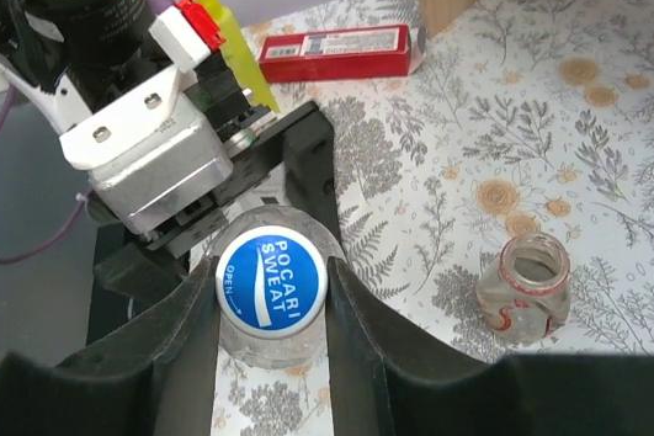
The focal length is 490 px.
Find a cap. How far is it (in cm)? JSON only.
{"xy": [272, 281], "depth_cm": 13.5}
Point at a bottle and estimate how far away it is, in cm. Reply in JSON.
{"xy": [275, 250], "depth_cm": 13.7}
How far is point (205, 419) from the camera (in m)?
0.109
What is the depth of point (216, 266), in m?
0.134
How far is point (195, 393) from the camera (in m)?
0.096
